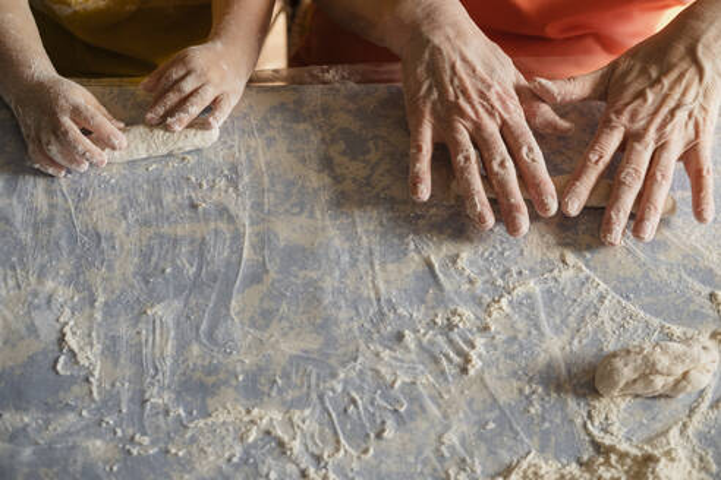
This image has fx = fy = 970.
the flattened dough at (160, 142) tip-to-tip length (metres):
0.095
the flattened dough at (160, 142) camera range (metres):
0.809
